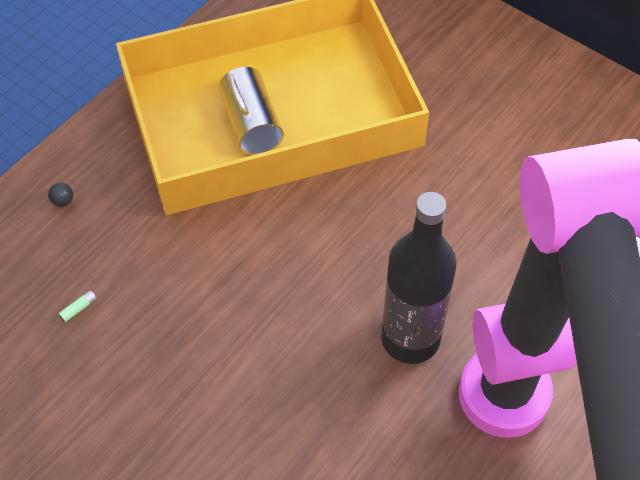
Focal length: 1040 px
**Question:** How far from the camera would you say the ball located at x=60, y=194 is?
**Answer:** Around 1.41 meters

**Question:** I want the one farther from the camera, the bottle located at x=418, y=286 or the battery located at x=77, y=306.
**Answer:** The battery

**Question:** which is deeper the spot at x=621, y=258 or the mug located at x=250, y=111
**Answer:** The mug located at x=250, y=111

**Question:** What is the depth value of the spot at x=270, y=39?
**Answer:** Around 1.58 meters

